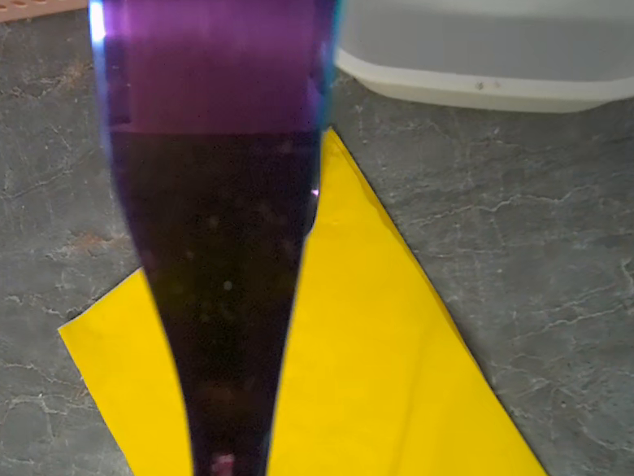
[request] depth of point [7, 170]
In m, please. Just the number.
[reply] 0.337
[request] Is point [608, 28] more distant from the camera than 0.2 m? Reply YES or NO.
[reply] YES
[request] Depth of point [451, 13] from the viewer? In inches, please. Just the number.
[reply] 11.5
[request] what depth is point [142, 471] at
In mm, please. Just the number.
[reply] 304
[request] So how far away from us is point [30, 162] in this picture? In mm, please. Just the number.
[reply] 334
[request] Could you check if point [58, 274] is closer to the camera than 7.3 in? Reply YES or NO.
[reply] NO
